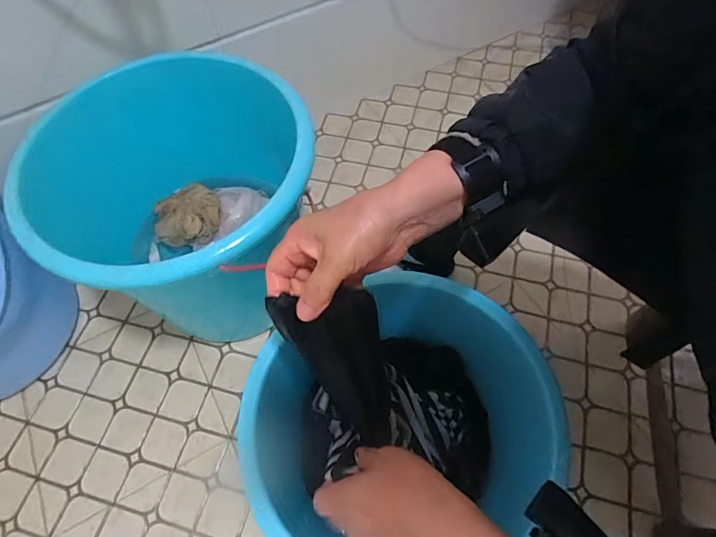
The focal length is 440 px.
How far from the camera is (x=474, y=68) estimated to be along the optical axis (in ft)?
3.982

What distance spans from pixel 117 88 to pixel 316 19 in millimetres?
518

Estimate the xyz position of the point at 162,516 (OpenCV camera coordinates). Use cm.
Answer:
(-31.0, 39.3, 69.4)

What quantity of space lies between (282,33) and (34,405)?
2.960 feet

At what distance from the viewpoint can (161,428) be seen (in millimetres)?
757

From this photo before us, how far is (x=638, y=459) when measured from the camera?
71.8cm

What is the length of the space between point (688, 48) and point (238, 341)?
2.459 feet

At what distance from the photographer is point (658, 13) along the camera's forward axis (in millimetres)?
328

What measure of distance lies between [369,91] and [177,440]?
101.1cm

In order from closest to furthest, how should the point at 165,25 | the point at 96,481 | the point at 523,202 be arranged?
the point at 523,202 < the point at 96,481 < the point at 165,25

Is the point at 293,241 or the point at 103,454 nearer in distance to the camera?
the point at 293,241

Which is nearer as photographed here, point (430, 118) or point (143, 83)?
point (143, 83)

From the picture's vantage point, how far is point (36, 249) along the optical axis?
50.4 cm

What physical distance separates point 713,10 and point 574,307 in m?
0.613

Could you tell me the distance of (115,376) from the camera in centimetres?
80.3

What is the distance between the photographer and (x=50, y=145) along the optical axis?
24.76 inches

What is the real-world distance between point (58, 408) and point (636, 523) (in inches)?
38.48

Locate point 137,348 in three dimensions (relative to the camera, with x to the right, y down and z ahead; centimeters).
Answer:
(-41.6, 15.2, 82.7)

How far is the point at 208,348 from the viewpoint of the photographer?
32.51 inches

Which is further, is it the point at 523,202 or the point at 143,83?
the point at 143,83

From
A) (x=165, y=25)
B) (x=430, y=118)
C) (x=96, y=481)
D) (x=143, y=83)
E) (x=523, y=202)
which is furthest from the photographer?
(x=430, y=118)

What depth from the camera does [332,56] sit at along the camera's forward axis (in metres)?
1.098

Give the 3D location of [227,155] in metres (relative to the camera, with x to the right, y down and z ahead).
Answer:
(-0.249, -0.215, 0.834)
